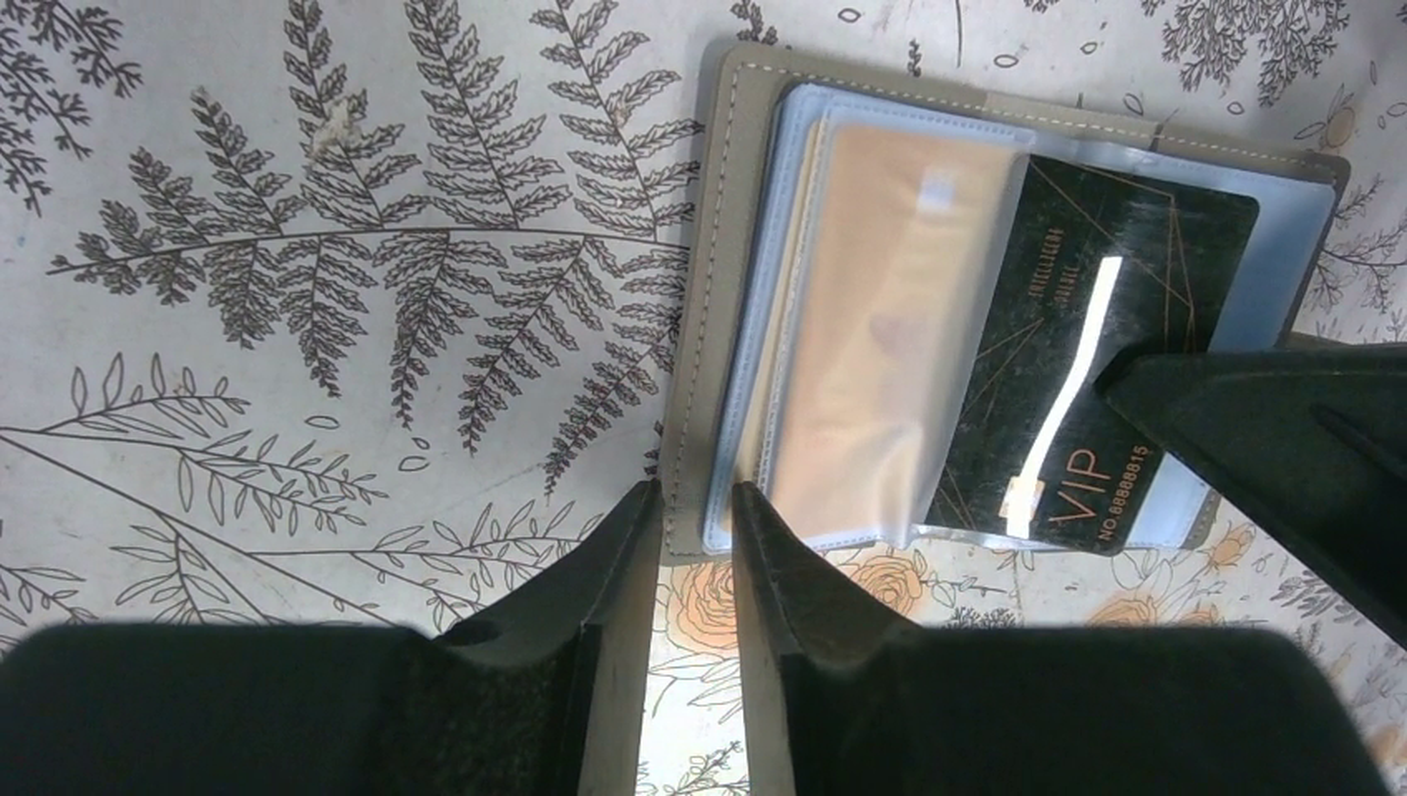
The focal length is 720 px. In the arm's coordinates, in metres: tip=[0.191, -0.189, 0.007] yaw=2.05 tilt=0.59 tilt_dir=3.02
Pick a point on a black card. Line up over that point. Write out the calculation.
Black card: at (1097, 214)
Going straight down, the gripper lands at: (689, 485)
Offset right in the picture ~ 0.087 m
Offset up in the picture ~ 0.055 m
Picture right, in the arm's axes = (cos(yaw), sin(yaw)) = (cos(2.05), sin(2.05)) = (-0.461, 0.887)
Picture up, in the arm's axes = (-sin(yaw), cos(yaw)) = (-0.887, -0.461)
Move = offset right * picture right + offset up * picture up = 0.087 * (-0.461, 0.887) + 0.055 * (-0.887, -0.461) = (-0.089, 0.052) m
Target = tip + move = (0.191, -0.189) + (-0.089, 0.052) = (0.102, -0.137) m
Length of the move = sqrt((-0.089)**2 + 0.052**2) = 0.103 m
Lined up to begin with (within 0.02 m)? 0.103 >= 0.02, so no
